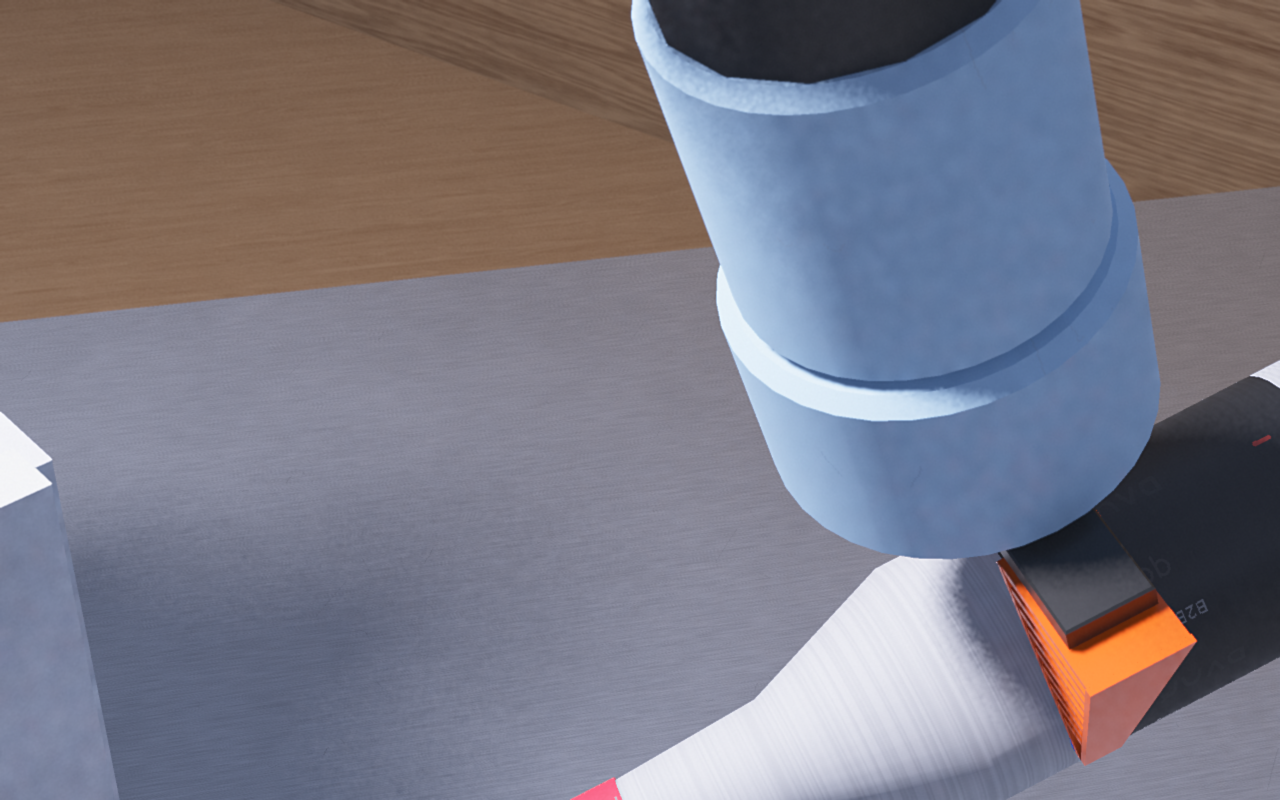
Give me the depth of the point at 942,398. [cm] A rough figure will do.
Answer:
Roughly 34 centimetres.
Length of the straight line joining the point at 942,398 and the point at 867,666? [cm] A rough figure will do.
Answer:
Straight line: 11 centimetres.
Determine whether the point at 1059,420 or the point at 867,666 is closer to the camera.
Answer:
That's the point at 1059,420.
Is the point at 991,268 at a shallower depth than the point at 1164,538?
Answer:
yes
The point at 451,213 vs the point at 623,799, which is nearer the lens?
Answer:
The point at 623,799, by the look of it.
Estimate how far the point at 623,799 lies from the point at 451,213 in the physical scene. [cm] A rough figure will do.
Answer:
They're about 235 centimetres apart.
